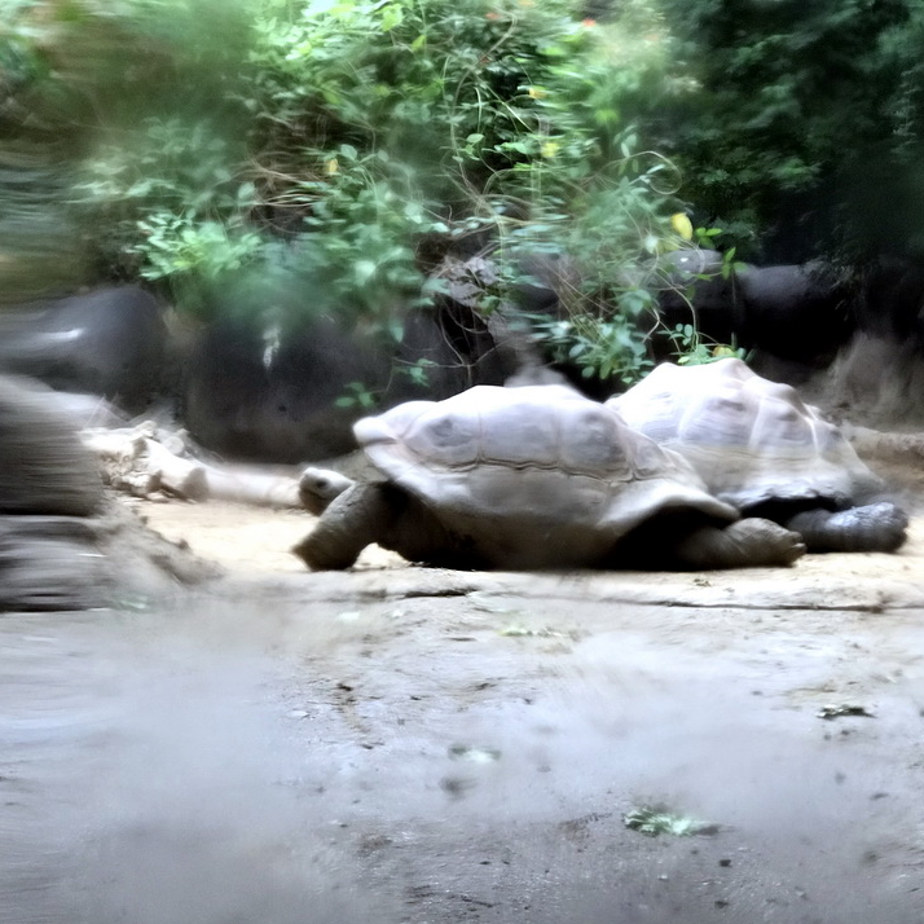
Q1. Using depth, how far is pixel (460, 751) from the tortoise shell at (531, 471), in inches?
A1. Estimated: 62.0 in.

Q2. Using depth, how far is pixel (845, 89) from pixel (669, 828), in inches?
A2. Estimated: 46.5 in.

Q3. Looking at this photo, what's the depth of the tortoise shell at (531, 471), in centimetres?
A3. 415.3 cm, roughly.

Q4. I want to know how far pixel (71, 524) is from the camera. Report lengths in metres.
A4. About 2.995 m from the camera.

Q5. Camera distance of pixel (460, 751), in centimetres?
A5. It's 265.6 cm away.

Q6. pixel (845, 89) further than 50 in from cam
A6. yep

